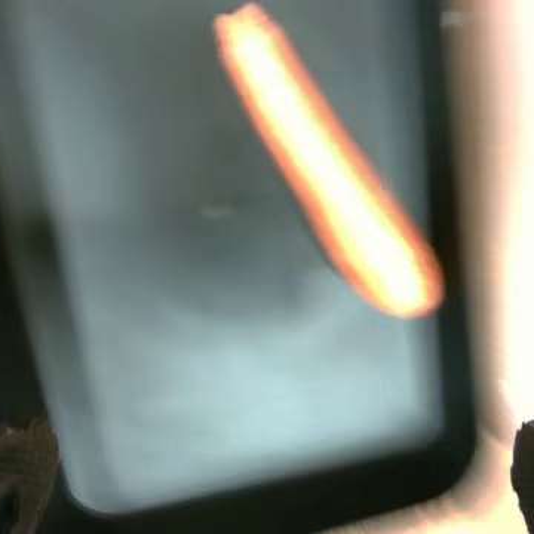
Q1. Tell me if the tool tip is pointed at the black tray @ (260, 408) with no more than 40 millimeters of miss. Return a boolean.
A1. False

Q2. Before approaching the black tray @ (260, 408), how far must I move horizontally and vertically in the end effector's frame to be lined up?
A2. 1.1 centimeters to the left / 8.5 centimeters down

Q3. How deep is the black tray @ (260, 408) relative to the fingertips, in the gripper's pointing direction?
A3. Around 10.2 centimeters

